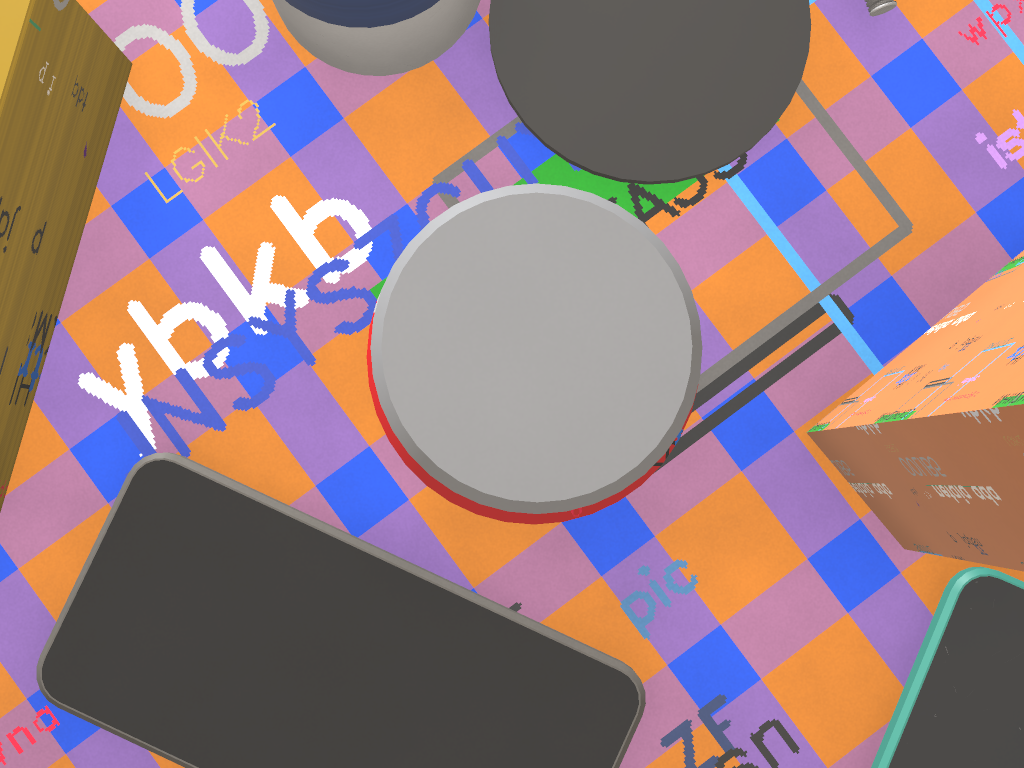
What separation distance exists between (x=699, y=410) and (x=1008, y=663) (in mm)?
105

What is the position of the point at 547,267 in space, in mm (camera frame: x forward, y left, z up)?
(222, -6, 20)

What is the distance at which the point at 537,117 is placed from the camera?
362 millimetres

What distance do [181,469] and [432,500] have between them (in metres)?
0.07

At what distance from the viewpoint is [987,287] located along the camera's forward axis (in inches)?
13.86

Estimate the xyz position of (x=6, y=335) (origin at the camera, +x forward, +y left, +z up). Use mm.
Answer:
(328, 126, 12)

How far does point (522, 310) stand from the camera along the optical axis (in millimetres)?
222

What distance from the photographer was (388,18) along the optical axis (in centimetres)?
32.2

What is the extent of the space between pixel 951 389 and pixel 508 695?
0.478ft

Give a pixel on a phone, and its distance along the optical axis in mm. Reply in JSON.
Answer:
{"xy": [311, 646], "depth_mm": 348}

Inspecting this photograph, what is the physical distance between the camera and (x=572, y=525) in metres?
0.36

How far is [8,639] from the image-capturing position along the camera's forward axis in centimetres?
35.5

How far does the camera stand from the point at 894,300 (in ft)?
1.19

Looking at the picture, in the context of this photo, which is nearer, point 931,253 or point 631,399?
point 631,399

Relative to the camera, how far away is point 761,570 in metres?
0.36

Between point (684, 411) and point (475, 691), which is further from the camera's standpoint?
point (475, 691)

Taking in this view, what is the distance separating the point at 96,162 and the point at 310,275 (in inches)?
2.56

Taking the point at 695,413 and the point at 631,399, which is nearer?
the point at 631,399
